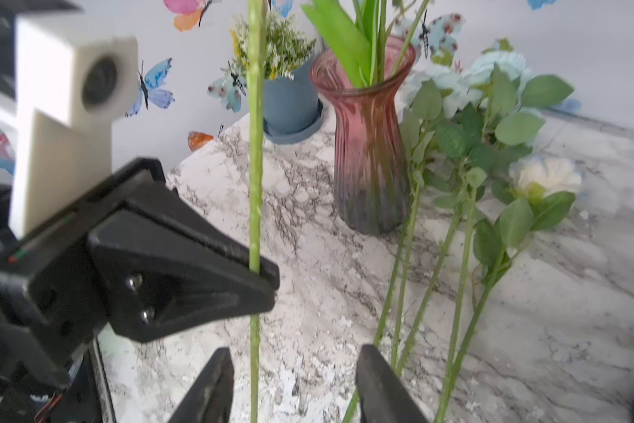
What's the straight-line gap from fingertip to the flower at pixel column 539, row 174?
Close to 387 mm.
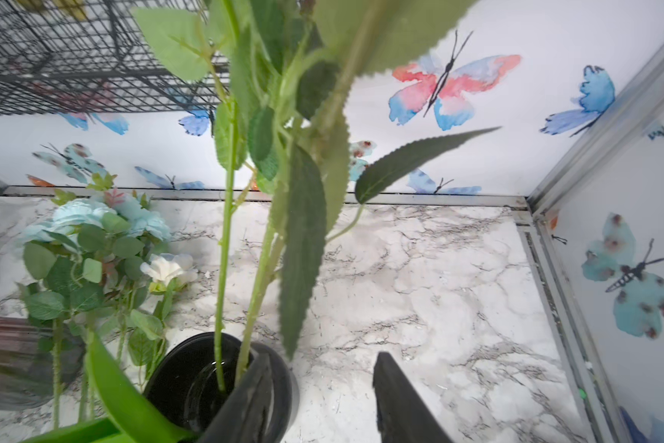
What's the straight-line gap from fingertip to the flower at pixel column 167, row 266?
Close to 370 mm.
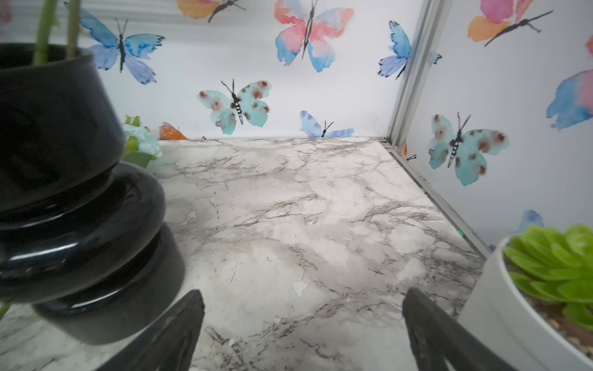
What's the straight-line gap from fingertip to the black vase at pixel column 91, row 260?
Close to 120 mm.
